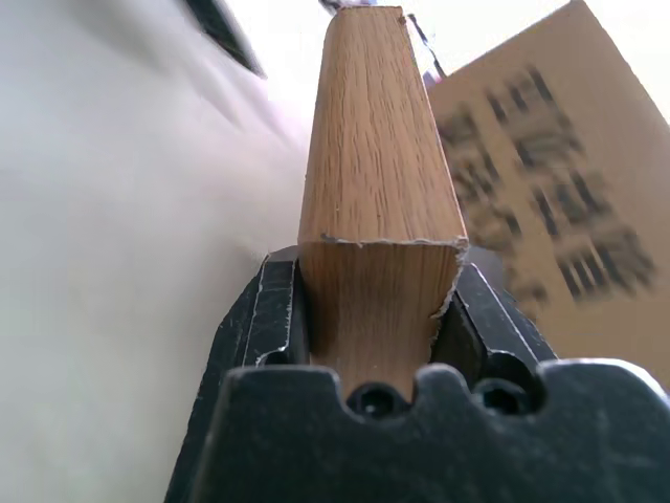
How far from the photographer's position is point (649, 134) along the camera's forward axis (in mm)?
247

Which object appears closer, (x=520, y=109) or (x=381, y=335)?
(x=381, y=335)

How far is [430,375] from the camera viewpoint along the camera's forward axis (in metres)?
0.062

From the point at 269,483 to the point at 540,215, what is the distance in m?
0.260

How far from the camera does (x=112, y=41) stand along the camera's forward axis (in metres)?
0.193

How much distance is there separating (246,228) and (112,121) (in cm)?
8.0

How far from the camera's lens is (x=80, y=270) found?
13.8cm

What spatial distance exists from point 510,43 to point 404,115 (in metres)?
0.291

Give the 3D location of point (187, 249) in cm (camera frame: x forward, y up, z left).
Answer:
(18.1, 0.1, 6.2)

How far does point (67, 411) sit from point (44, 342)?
0.021 meters

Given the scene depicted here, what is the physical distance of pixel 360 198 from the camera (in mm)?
75

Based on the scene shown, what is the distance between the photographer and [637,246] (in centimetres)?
22.9

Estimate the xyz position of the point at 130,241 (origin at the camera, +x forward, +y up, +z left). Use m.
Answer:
(0.158, 0.004, 0.077)

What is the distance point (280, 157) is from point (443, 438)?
249mm

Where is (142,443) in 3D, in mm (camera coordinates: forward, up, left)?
(133, -63, 61)

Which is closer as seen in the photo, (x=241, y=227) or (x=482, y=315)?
(x=482, y=315)

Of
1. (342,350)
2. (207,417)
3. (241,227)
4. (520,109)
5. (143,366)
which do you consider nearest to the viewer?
(207,417)

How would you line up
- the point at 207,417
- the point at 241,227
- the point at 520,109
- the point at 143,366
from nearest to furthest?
the point at 207,417 → the point at 143,366 → the point at 241,227 → the point at 520,109

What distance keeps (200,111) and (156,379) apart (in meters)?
0.148

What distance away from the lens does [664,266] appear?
0.219 metres

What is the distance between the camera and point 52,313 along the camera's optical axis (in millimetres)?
126

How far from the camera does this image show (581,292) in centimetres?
23.4

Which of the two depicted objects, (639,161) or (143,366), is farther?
(639,161)
